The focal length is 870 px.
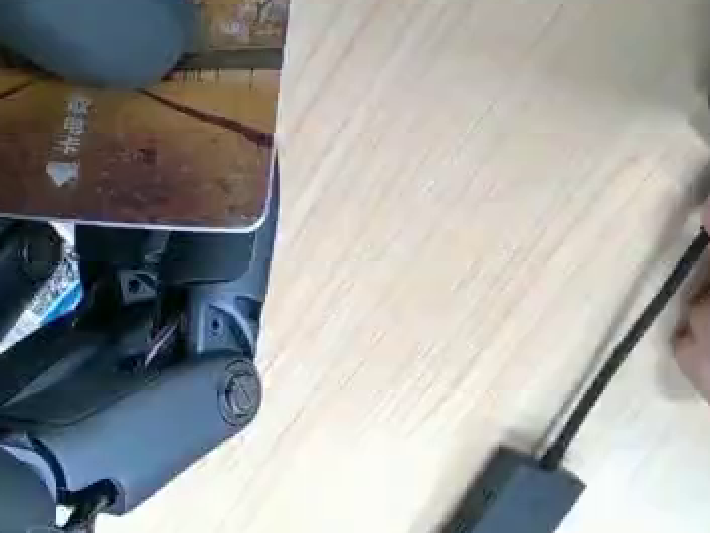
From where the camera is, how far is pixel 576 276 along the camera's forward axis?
1.207ft

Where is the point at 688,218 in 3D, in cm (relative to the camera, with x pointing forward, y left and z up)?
(39.4, -13.5, 2.1)

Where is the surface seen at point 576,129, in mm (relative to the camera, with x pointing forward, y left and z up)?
(328, -76, 49)

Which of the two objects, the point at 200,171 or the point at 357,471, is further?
the point at 357,471

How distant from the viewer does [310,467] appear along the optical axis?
327 millimetres

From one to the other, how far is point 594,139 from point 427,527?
174mm

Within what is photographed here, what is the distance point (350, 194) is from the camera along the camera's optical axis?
0.913 ft

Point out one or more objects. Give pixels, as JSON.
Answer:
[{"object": "card", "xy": [165, 139]}]

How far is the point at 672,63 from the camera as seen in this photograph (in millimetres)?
342

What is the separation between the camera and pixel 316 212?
274 millimetres

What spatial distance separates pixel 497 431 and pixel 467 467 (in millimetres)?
20

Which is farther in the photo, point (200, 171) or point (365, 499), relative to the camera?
point (365, 499)

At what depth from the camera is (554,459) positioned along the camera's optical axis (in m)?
0.402

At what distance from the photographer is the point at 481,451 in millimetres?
385

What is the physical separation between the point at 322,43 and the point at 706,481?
0.374 metres

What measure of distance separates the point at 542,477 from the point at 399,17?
218mm

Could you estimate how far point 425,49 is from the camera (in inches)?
10.64
